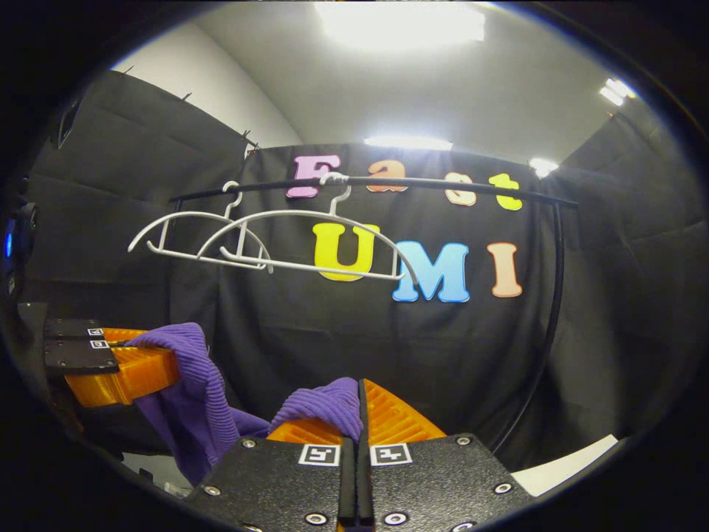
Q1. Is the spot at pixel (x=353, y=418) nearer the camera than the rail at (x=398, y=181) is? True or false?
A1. true

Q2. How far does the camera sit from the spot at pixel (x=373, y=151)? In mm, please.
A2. 1202

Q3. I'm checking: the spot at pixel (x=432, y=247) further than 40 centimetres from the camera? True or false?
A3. true

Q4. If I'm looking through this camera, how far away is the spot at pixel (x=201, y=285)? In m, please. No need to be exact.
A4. 1.02

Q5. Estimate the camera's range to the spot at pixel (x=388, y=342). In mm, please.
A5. 973

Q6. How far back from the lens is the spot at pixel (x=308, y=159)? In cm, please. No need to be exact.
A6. 121

